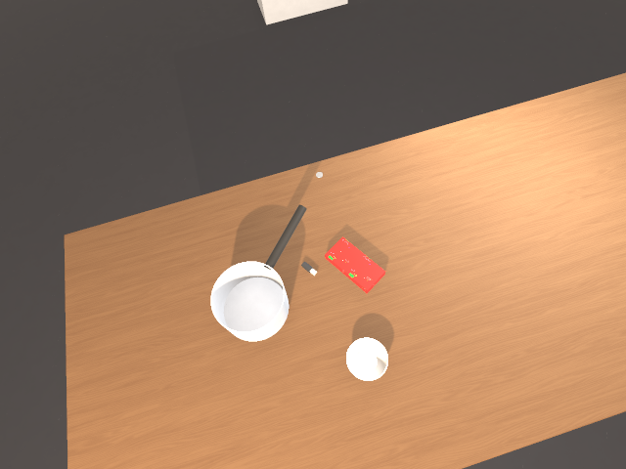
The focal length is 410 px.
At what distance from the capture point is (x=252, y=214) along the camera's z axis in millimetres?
1140

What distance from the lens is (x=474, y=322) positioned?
3.157 ft

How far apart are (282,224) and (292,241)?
0.062 metres

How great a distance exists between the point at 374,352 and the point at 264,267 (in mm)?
321

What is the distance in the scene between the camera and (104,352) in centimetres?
99.6

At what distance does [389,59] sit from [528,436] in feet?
7.424

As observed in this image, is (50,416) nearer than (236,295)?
No

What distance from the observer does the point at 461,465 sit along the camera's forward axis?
836 mm

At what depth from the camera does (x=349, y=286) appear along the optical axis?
3.362 ft

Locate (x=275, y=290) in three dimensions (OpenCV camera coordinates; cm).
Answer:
(-9.4, 14.1, 103.0)

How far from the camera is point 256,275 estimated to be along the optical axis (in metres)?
1.037

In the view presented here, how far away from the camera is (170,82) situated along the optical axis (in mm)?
2592

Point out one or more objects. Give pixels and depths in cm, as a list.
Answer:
- bowl [367, 359]: 93.9 cm
- pot [254, 293]: 103.1 cm
- box [355, 265]: 102.4 cm

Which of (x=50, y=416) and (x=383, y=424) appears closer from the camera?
(x=383, y=424)

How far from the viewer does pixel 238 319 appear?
3.291ft

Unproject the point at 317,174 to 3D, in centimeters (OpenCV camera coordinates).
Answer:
(1.3, -17.3, 118.2)

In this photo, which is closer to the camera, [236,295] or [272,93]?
[236,295]

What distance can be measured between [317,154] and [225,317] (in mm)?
1418
